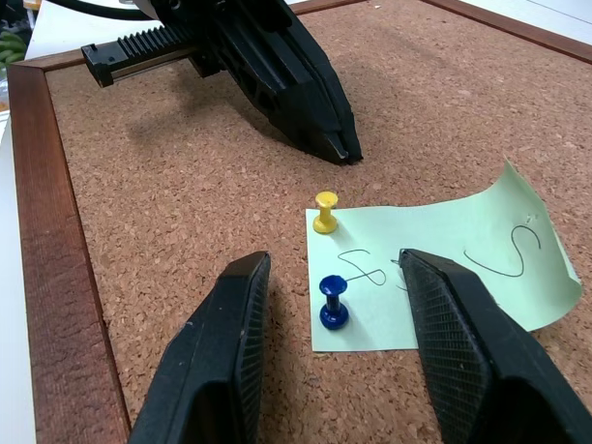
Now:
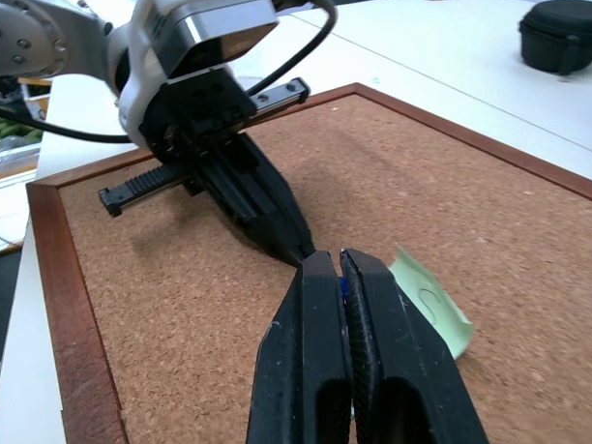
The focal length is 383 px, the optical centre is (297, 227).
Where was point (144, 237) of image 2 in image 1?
[144, 124]
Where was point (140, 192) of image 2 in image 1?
[137, 55]
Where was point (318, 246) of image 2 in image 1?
[360, 140]
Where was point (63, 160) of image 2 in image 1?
[54, 48]
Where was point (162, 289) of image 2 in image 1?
[161, 179]
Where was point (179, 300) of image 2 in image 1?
[183, 191]
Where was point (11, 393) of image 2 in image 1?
out of view
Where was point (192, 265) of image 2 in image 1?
[200, 155]
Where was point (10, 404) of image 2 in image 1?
out of view
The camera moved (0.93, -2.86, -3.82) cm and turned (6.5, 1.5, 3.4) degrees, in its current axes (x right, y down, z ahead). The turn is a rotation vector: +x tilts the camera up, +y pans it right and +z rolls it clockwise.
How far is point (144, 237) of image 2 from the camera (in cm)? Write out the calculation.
In image 1: (144, 124)
Lens distortion: small
Corrected for the turn = (144, 124) rotated by (-6.5, -1.5, -3.4) degrees = (131, 178)
Shift in y = 178 - 237 = -59 px
Pixels from centre = 178 - 227 = -49 px
Depth = (focal length × move down - pixels from centre × move ahead) / shift = (383 × (-2.86) - (-49) × (-3.82)) / (-59) = (-1095.38 - 187.18) / (-59) = -1282.56 / (-59) = 21.7 cm
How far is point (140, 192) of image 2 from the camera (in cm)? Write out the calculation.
In image 1: (137, 55)
Lens distortion: small
Corrected for the turn = (137, 55) rotated by (-6.5, -1.5, -3.4) degrees = (124, 113)
Shift in y = 113 - 192 = -79 px
Pixels from centre = 113 - 227 = -114 px
Depth = (focal length × move down - pixels from centre × move ahead) / shift = (383 × (-2.86) - (-114) × (-3.82)) / (-79) = (-1095.38 - 435.48) / (-79) = -1530.86 / (-79) = 19.4 cm
